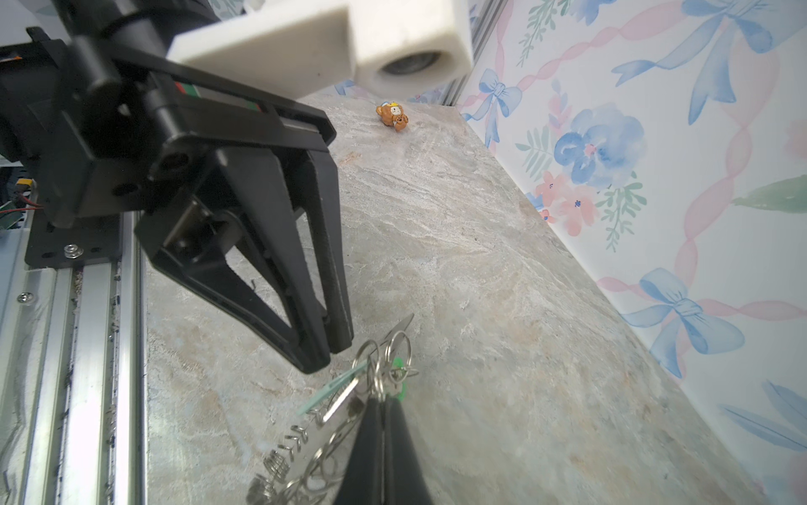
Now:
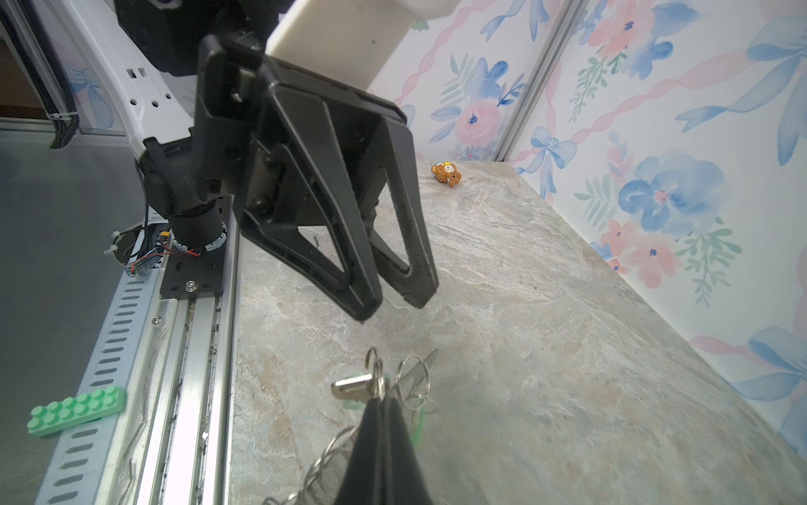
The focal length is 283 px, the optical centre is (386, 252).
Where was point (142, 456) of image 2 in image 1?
[23, 464]
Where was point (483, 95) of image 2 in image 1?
hidden
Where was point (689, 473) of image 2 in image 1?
[586, 391]
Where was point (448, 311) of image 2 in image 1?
[392, 266]
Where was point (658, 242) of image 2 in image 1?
[583, 194]
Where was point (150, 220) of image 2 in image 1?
[0, 163]
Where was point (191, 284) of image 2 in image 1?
[72, 249]
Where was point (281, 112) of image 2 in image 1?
moved
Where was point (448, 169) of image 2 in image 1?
[394, 111]
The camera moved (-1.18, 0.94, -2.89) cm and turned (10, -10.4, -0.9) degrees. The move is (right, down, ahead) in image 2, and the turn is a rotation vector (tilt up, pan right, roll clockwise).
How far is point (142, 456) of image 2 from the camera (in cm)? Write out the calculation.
Same point in image 1: (23, 464)
Lens distortion: small, but non-square pixels can throw off triangulation
Estimated depth ≈ 25.7 cm
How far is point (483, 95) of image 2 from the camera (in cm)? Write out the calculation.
Same point in image 1: hidden, so can't triangulate
Estimated depth ≈ 75.2 cm
